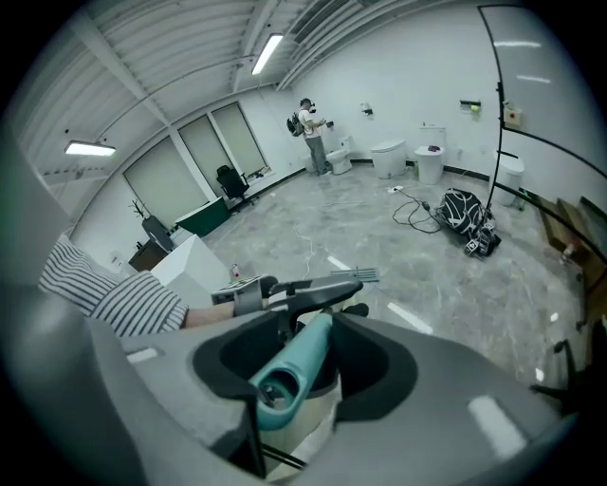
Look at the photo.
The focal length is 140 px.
Camera distance of the surface at (217, 265), in feet? No need to be exact. Digits only.
4
how much further back is the surface at (249, 118) compared to the surface at (432, 210)
I need it in feet. No need to be exact. Digits only.
6
Estimate depth: the surface at (299, 119). I need it in feet. No need to be exact. Digits only.
8
